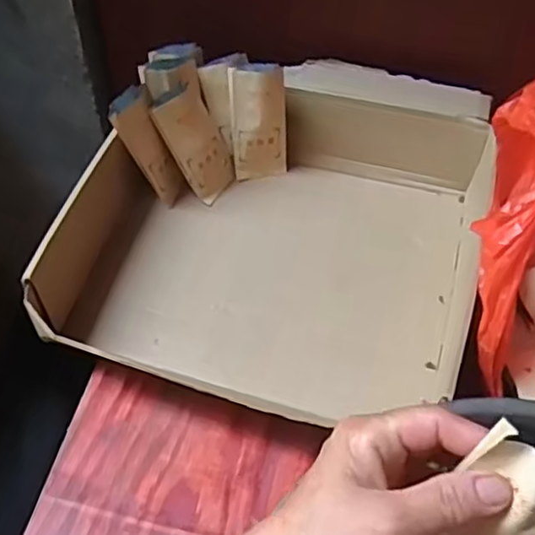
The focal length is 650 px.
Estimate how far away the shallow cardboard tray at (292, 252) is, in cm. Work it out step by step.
Opposite edges: (21, 278), (477, 278)
Actual span ≈ 40.6 cm
Span in pixels = 477 - 21 = 456 px
Distance = focal length * actual span / span in pixels = 650 * 40.6 / 456 = 57.9 cm
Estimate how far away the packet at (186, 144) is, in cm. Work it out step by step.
Opposite edges: (169, 91), (221, 194)
Actual span ≈ 11.0 cm
Span in pixels = sqrt((221 - 169)^2 + (194 - 91)^2) = 115 px
Distance = focal length * actual span / span in pixels = 650 * 11.0 / 115 = 62.2 cm
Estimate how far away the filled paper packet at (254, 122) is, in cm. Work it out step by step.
Opposite edges: (254, 63), (261, 178)
Actual span ≈ 11.2 cm
Span in pixels = sqrt((261 - 254)^2 + (178 - 63)^2) = 115 px
Distance = focal length * actual span / span in pixels = 650 * 11.2 / 115 = 63.3 cm
